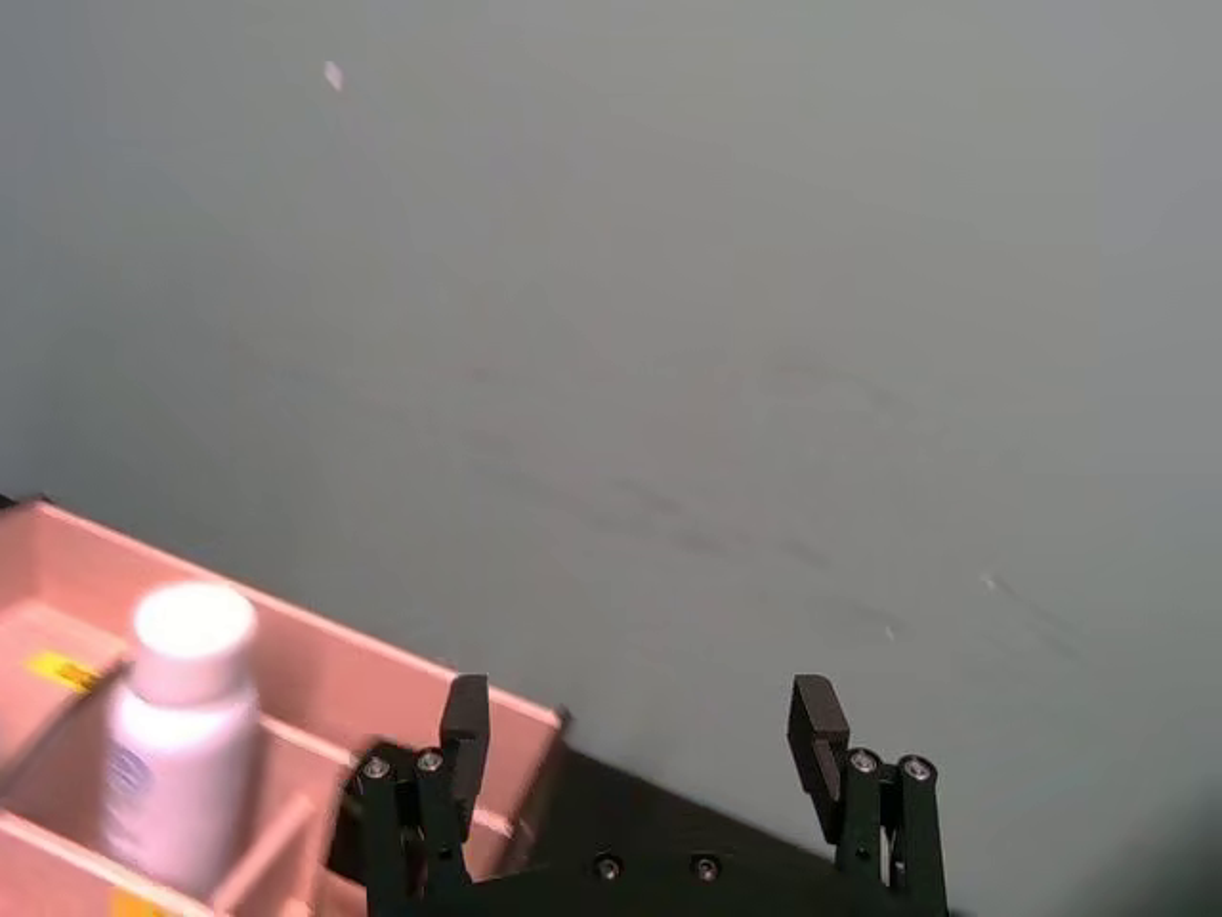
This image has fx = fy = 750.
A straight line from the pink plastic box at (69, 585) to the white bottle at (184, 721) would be 18.2 centimeters long.
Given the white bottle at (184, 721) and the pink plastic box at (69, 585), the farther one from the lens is the pink plastic box.
